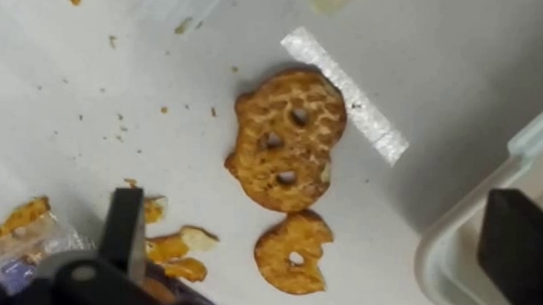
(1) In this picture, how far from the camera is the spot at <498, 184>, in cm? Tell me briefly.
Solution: Looks like 21.4 centimetres.
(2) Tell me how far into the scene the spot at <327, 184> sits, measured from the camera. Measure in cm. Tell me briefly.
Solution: About 25.0 centimetres from the camera.
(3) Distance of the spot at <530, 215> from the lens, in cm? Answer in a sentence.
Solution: It's roughly 14.7 centimetres from the lens.
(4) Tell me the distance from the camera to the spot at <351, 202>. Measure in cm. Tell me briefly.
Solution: 25.6 centimetres or so.
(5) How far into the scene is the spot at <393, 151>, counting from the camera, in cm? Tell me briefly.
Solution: About 24.5 centimetres from the camera.
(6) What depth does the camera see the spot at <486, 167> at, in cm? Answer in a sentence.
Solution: It's 24.7 centimetres away.
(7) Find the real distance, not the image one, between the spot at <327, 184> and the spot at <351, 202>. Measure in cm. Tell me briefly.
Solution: Around 1.3 centimetres, point to point.
